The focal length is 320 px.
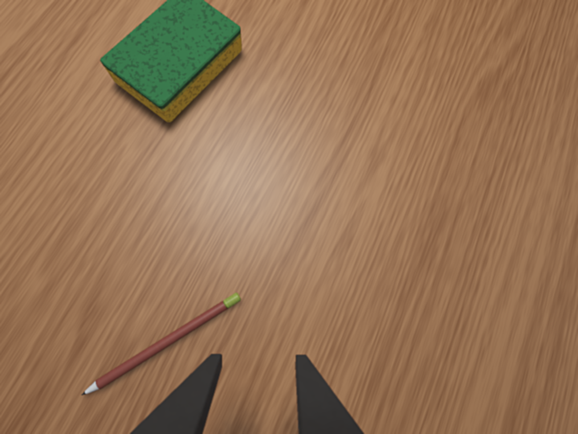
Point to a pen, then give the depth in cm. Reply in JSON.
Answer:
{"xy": [163, 343], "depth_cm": 22.3}

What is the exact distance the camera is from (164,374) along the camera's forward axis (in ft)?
0.737

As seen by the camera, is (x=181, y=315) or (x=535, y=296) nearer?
(x=181, y=315)

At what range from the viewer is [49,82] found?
0.267 meters

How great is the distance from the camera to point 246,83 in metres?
0.283

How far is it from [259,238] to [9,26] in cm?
28.4

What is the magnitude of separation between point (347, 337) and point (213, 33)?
10.37 inches

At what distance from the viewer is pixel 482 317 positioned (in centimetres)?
25.4

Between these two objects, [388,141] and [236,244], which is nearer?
[236,244]

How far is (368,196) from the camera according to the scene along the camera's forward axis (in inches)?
10.59

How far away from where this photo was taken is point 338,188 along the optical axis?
268 mm

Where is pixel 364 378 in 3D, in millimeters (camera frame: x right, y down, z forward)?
(55, 119, 236)

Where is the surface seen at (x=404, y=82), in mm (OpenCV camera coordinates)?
(107, -125, 298)

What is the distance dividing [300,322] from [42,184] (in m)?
0.226

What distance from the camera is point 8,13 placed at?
278mm

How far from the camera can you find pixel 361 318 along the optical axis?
245 millimetres

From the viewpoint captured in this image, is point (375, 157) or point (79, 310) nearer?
point (79, 310)

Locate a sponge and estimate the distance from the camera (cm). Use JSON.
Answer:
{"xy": [173, 55], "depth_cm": 25.3}

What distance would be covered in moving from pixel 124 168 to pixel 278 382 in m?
0.202
